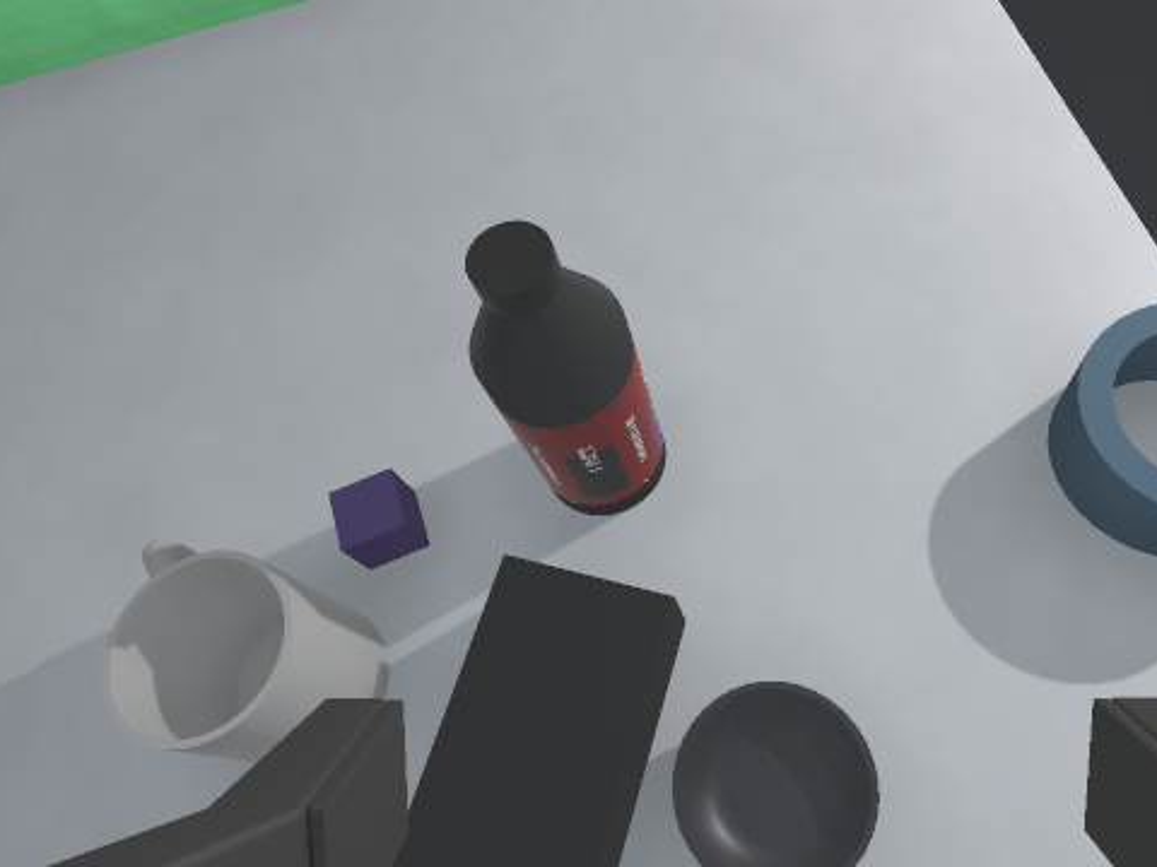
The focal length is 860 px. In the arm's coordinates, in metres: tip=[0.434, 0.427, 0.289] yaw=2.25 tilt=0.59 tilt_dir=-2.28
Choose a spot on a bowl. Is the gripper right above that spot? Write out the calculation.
Bowl: pixel (774, 781)
Where the gripper would land: (776, 817)
Offset right in the picture ≈ -0.001 m
Offset up in the picture ≈ 0.013 m
Picture right, in the arm's axes = (cos(yaw), sin(yaw)) = (cos(2.25), sin(2.25)) = (-0.628, 0.778)
Picture up, in the arm's axes = (-sin(yaw), cos(yaw)) = (-0.778, -0.628)
Move = offset right · picture right + offset up · picture up = -0.001 · (-0.628, 0.778) + 0.013 · (-0.778, -0.628) = (-0.009, -0.009) m
Goal = tip + move = (0.434, 0.427) + (-0.009, -0.009) = (0.425, 0.418) m
Length of the move = √((-0.009)² + (-0.009)²) = 0.013 m
Lined up (within 0.02 m)? 0.013 < 0.02, so yes
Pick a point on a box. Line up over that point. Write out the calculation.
Box: pixel (545, 723)
Where the gripper would land: (776, 817)
Offset right in the picture ≈ -0.087 m
Offset up in the picture ≈ 0.033 m
Picture right, in the arm's axes = (cos(yaw), sin(yaw)) = (cos(2.25), sin(2.25)) = (-0.628, 0.778)
Picture up, in the arm's axes = (-sin(yaw), cos(yaw)) = (-0.778, -0.628)
Move = offset right · picture right + offset up · picture up = -0.087 · (-0.628, 0.778) + 0.033 · (-0.778, -0.628) = (0.029, -0.088) m
Goal = tip + move = (0.434, 0.427) + (0.029, -0.088) = (0.463, 0.339) m
Length of the move = √(0.029² + (-0.088)²) = 0.093 m
Already lined up (within 0.02 m)? 0.093 ≥ 0.02, so no
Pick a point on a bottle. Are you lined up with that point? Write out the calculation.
Bottle: pixel (562, 372)
Where the gripper would land: (776, 817)
Offset right in the picture ≈ -0.067 m
Offset up in the picture ≈ 0.144 m
Picture right, in the arm's axes = (cos(yaw), sin(yaw)) = (cos(2.25), sin(2.25)) = (-0.628, 0.778)
Picture up, in the arm's axes = (-sin(yaw), cos(yaw)) = (-0.778, -0.628)
Move = offset right · picture right + offset up · picture up = -0.067 · (-0.628, 0.778) + 0.144 · (-0.778, -0.628) = (-0.070, -0.143) m
Goal = tip + move = (0.434, 0.427) + (-0.070, -0.143) = (0.364, 0.284) m
Length of the move = √((-0.070)² + (-0.143)²) = 0.159 m
Lined up (within 0.02 m)? 0.159 ≥ 0.02, so no
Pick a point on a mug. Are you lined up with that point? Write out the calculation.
Mug: pixel (230, 651)
Where the gripper would land: (776, 817)
Offset right in the picture ≈ -0.244 m
Offset up in the picture ≈ 0.071 m
Picture right, in the arm's axes = (cos(yaw), sin(yaw)) = (cos(2.25), sin(2.25)) = (-0.628, 0.778)
Picture up, in the arm's axes = (-sin(yaw), cos(yaw)) = (-0.778, -0.628)
Move = offset right · picture right + offset up · picture up = -0.244 · (-0.628, 0.778) + 0.071 · (-0.778, -0.628) = (0.098, -0.234) m
Goal = tip + move = (0.434, 0.427) + (0.098, -0.234) = (0.532, 0.193) m
Length of the move = √(0.098² + (-0.234)²) = 0.254 m
Lined up (within 0.02 m)? 0.254 ≥ 0.02, so no
